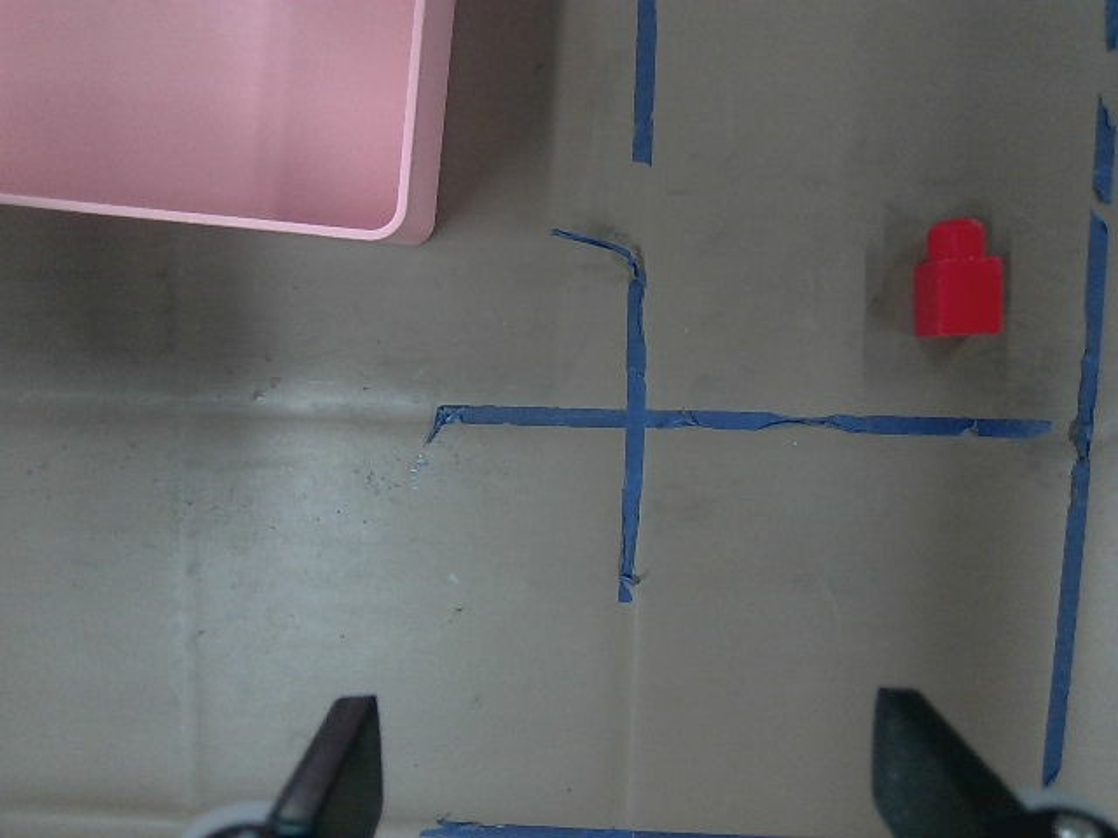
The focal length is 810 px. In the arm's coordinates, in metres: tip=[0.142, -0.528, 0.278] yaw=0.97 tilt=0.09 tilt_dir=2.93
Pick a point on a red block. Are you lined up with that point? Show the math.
Red block: pixel (961, 287)
Going straight down, the gripper lands at: (604, 510)
Gap right in the picture ≈ 0.175 m
Gap up in the picture ≈ 0.113 m
Picture right, in the arm's axes = (cos(yaw), sin(yaw)) = (cos(0.97), sin(0.97)) = (0.565, 0.825)
Picture up, in the arm's axes = (-sin(yaw), cos(yaw)) = (-0.825, 0.565)
Move = gap right × picture right + gap up × picture up = 0.175 × (0.565, 0.825) + 0.113 × (-0.825, 0.565) = (0.006, 0.208) m
Target = tip + move = (0.142, -0.528) + (0.006, 0.208) = (0.148, -0.320) m
Distance to move = √(0.006² + 0.208²) = 0.208 m
Lined up (within 0.02 m)? 0.208 ≥ 0.02, so no
